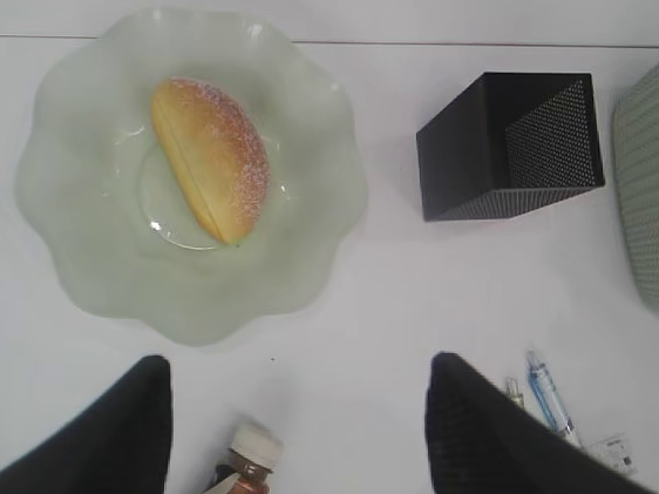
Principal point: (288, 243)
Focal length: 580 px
Measured from the gripper fingertips, where does the bread sit? Use millimetres and the camera axes x right, y down, z forward, and give x, y, z. (-51, -95, 241)
